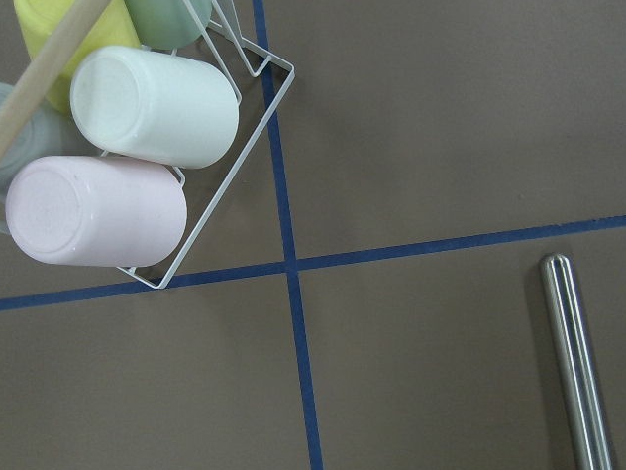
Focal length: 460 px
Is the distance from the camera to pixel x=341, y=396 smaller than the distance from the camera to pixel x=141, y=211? no
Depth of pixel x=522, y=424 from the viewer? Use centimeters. 37.4 cm
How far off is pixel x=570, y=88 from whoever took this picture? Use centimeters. 41.5 cm
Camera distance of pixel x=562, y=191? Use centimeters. 40.2 cm
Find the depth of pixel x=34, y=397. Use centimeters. 38.3 cm
